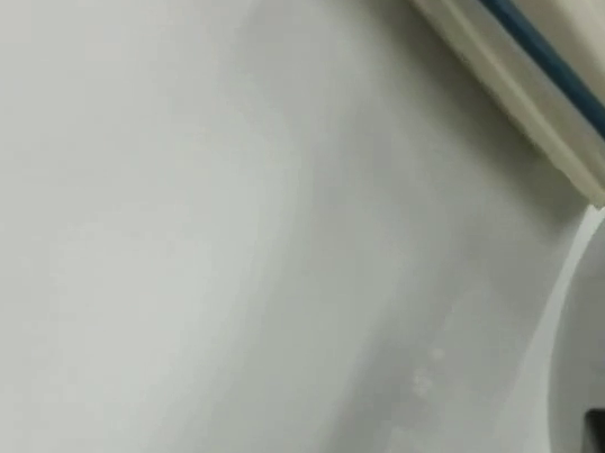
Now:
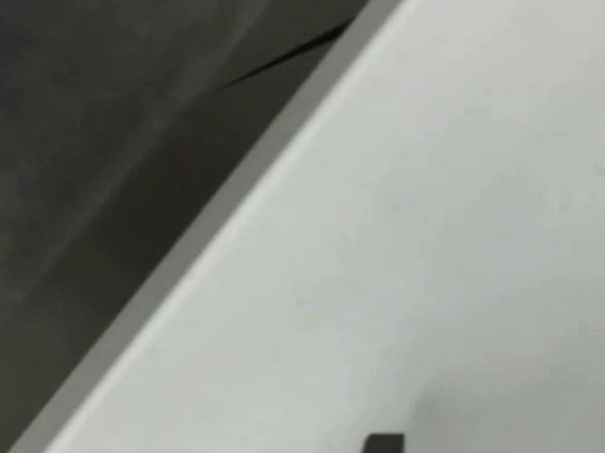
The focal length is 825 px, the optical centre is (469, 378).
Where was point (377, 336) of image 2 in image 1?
out of view
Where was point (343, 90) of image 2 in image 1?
out of view
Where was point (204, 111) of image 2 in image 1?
out of view
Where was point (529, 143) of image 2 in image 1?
out of view
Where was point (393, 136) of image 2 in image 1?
out of view
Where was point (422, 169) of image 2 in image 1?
out of view
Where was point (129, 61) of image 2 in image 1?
out of view
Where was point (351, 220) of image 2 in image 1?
out of view
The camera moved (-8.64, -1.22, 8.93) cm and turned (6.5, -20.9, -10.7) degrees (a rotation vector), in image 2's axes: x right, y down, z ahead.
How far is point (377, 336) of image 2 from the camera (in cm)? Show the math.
In image 1: out of view, so can't triangulate
Depth by eye ≈ 18.7 cm
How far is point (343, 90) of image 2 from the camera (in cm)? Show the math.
In image 1: out of view, so can't triangulate
Depth by eye ≈ 17.1 cm
